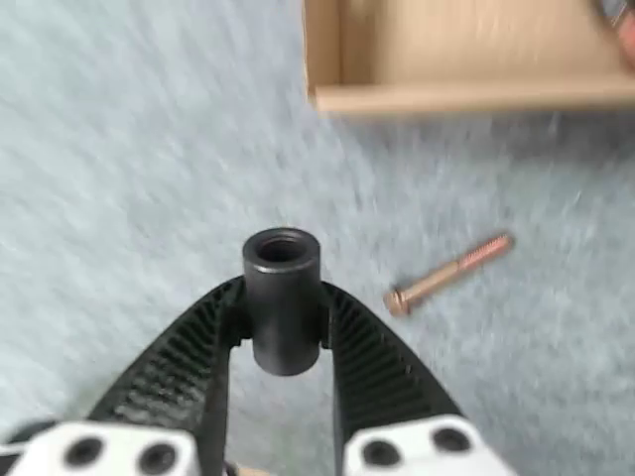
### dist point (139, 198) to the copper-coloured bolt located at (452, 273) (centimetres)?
Around 19.4 cm.

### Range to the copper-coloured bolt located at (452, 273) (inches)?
Around 9.4 in.

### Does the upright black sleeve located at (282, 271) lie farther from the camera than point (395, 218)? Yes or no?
No.

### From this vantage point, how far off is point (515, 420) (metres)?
Around 0.248 m.

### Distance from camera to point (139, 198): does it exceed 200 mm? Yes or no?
Yes.

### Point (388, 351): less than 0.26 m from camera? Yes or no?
Yes.

